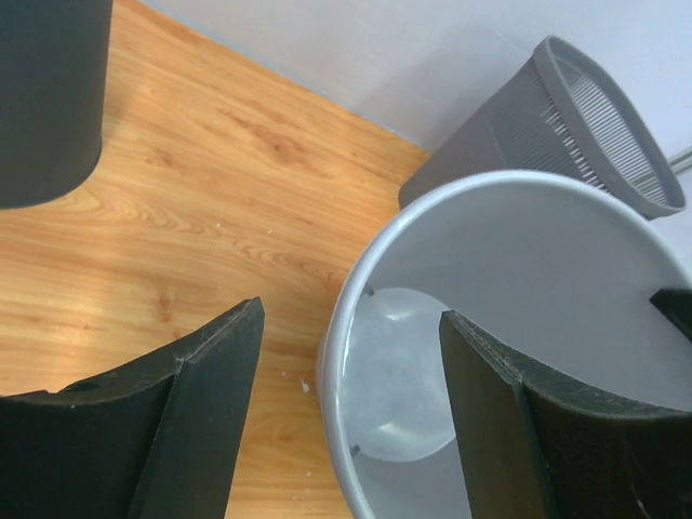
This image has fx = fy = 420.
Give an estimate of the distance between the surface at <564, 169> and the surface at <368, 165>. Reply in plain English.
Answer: 0.313 m or so.
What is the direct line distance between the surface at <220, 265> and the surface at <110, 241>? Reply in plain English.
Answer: Roughly 0.108 m in a straight line.
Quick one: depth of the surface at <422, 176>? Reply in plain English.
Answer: Estimated at 0.655 m.
